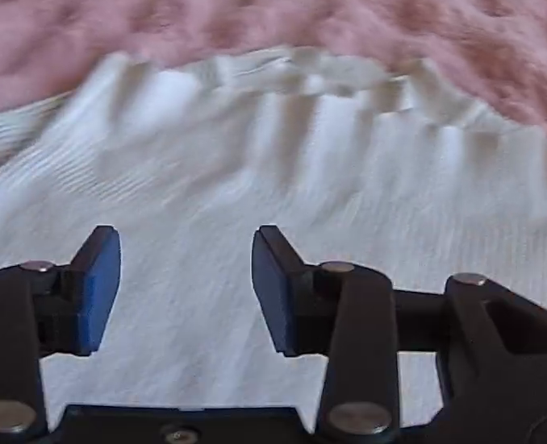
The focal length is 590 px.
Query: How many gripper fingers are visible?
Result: Two gripper fingers are visible.
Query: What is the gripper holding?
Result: Nothing.
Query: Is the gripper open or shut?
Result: The gripper is open.
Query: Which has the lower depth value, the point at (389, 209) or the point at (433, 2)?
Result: the point at (389, 209)
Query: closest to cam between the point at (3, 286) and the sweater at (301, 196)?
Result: the point at (3, 286)
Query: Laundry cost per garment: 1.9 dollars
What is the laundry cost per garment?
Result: The laundry cost is 1.9 dollars per garment.
